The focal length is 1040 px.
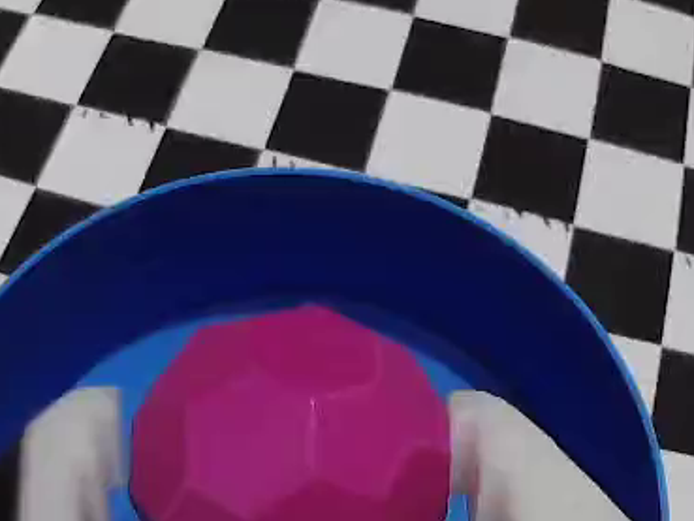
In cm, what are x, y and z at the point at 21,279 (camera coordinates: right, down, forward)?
(-4.5, 0.3, 13.8)

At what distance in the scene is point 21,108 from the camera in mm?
197

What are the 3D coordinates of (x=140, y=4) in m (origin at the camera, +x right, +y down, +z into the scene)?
(-0.044, -0.054, 0.210)

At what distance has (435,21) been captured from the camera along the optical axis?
0.209 meters

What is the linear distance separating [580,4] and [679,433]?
3.79 inches

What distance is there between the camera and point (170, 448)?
11.0cm

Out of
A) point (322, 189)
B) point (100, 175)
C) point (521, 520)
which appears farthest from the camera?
point (100, 175)

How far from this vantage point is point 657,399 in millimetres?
172

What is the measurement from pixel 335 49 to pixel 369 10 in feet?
0.042

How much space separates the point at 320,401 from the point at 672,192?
0.112 meters

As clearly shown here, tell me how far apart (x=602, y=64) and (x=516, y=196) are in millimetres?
39

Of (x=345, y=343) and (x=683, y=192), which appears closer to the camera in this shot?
(x=345, y=343)

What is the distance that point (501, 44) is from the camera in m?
0.207

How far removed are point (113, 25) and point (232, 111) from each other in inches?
1.37

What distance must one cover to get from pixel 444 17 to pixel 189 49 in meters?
0.053

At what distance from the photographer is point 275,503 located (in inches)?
4.01

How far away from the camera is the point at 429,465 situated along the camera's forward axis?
0.109 metres

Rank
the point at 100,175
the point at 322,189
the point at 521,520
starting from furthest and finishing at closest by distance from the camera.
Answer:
the point at 100,175 > the point at 322,189 > the point at 521,520

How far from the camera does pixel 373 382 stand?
0.358ft

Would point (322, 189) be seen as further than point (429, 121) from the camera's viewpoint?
No

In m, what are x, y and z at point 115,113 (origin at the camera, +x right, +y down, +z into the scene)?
(-0.045, -0.029, 0.197)

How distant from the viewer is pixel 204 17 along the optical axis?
8.20 inches

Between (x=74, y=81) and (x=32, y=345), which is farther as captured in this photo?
(x=74, y=81)
